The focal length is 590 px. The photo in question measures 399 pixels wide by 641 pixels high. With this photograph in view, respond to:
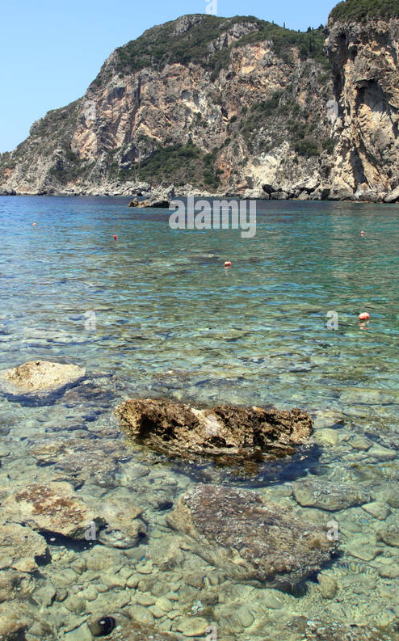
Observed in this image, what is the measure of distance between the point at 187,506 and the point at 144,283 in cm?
1494

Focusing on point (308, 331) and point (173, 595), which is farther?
point (308, 331)

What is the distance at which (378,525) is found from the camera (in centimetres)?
573

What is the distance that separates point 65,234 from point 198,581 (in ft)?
146

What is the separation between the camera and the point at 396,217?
62.8m

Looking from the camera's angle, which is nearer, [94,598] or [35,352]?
[94,598]

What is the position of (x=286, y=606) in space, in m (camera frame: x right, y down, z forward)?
(0.66, 2.14, 4.73)

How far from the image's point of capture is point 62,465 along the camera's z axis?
22.6ft

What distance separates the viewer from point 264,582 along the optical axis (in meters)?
5.00

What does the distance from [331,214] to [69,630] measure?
6955 centimetres

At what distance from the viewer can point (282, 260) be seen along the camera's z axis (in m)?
27.7

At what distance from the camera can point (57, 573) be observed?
16.8ft

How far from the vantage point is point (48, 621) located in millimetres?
4607

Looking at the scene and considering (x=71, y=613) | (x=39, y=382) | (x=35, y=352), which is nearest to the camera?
(x=71, y=613)

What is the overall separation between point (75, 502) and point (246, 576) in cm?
195

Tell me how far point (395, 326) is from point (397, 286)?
6.75 metres

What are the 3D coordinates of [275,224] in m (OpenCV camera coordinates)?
(7.25, -9.26, 55.85)

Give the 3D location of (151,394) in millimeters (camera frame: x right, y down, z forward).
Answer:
(-717, 1090, 9084)

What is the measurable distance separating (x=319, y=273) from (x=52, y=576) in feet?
64.7

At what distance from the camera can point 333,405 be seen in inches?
342

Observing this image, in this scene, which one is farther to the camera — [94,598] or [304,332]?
[304,332]

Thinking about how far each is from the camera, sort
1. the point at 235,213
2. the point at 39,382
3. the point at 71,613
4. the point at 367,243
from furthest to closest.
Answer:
the point at 235,213 > the point at 367,243 > the point at 39,382 > the point at 71,613

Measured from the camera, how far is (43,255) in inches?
1207
